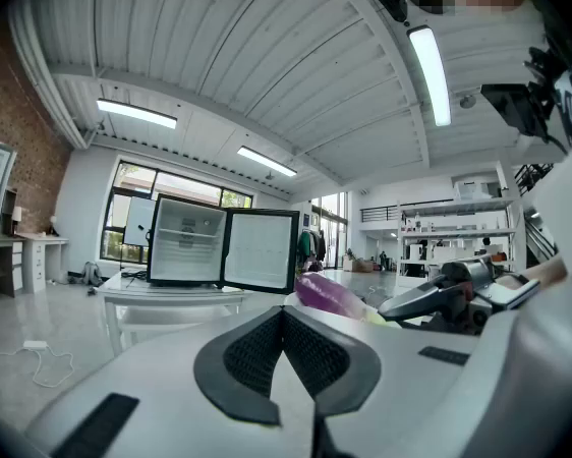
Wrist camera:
Operator: Find a fridge and give the pixel.
Robot: 189,242
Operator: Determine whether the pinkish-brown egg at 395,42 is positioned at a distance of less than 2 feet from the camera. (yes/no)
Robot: pinkish-brown egg not visible
